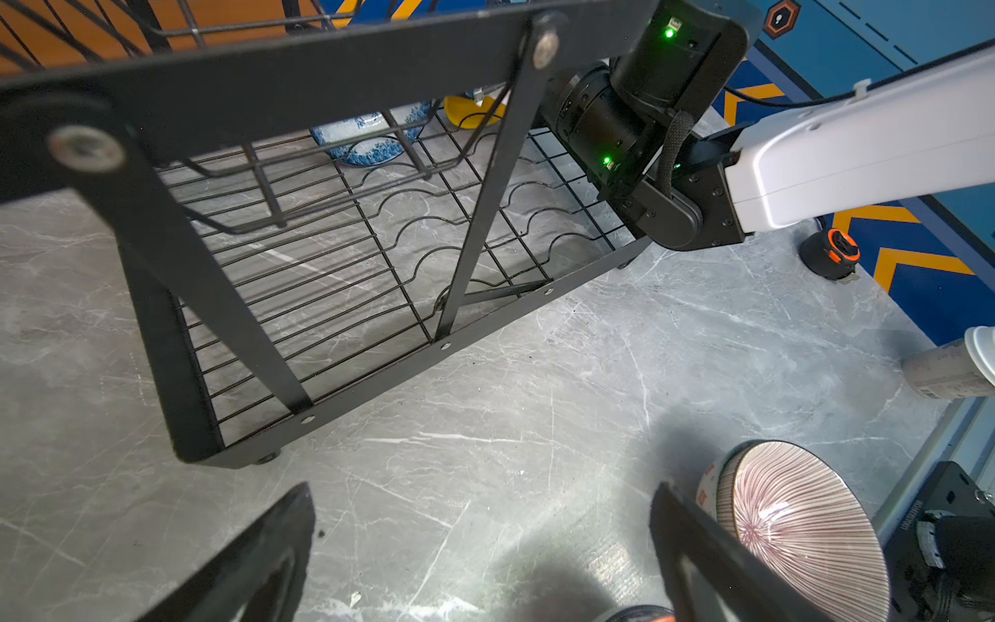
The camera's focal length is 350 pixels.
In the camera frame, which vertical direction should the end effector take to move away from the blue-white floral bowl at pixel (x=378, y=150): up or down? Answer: Down.
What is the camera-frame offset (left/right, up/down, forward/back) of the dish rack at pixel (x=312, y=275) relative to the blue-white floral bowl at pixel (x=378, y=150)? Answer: 1.7 in left, then 4.9 in down, then 2.0 in back.
